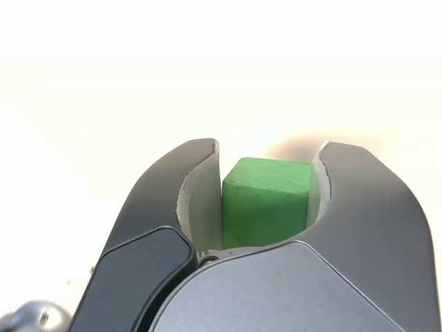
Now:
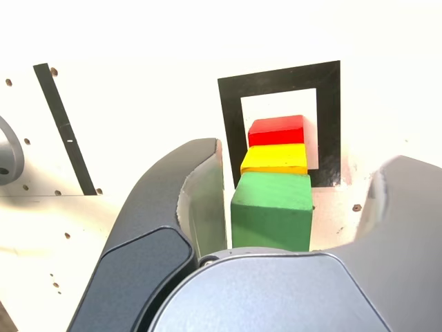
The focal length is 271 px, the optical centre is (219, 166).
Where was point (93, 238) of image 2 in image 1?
out of view
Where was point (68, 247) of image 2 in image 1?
out of view
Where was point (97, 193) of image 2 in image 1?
out of view
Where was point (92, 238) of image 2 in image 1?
out of view
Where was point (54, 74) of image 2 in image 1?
hidden
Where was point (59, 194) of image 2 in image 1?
out of view
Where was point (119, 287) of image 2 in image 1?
on the gripper
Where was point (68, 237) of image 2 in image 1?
out of view
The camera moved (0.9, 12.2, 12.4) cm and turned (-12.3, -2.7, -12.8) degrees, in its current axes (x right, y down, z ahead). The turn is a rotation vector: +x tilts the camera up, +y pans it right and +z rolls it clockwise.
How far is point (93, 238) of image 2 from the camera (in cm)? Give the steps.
Match in image 1: out of view, so can't triangulate
Depth by eye ≈ 35.0 cm
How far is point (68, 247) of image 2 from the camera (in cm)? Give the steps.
Match in image 1: out of view, so can't triangulate
Depth by eye ≈ 37.2 cm
